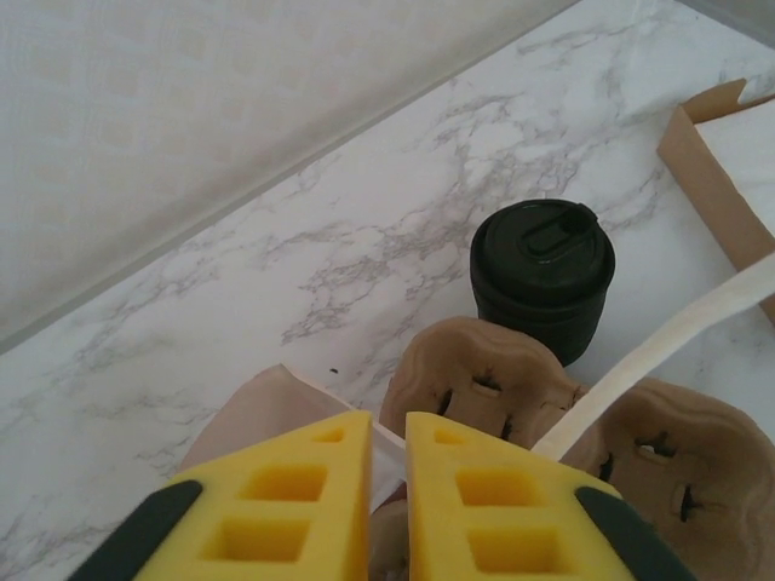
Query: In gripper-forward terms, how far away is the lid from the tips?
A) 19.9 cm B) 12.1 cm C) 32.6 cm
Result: A) 19.9 cm
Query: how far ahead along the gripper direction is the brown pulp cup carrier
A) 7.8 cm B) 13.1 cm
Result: B) 13.1 cm
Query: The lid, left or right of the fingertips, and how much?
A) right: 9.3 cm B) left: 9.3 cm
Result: A) right: 9.3 cm
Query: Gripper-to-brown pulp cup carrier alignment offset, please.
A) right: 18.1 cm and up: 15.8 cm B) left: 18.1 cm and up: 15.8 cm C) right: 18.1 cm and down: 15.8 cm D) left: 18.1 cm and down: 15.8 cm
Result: C) right: 18.1 cm and down: 15.8 cm
